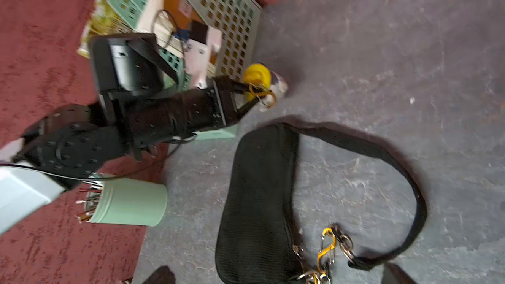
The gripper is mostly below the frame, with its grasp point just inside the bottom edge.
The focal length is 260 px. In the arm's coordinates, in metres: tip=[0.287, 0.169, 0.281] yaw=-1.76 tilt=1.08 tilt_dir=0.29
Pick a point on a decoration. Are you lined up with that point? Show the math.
Decoration: pixel (271, 95)
Spot straight below the gripper: (434, 271)
Error right in the picture ≈ -0.179 m
Error up in the picture ≈ 0.253 m
Picture right, in the arm's axes = (cos(yaw), sin(yaw)) = (cos(-1.76), sin(-1.76)) = (-0.188, -0.982)
Picture up, in the arm's axes = (-sin(yaw), cos(yaw)) = (0.982, -0.188)
Move = error right · picture right + error up · picture up = -0.179 · (-0.188, -0.982) + 0.253 · (0.982, -0.188) = (0.282, 0.128) m
Goal = tip + move = (0.287, 0.169) + (0.282, 0.128) = (0.569, 0.297) m
Length of the move = √(0.282² + 0.128²) = 0.310 m
Lined up (within 0.02 m)? 0.310 ≥ 0.02, so no
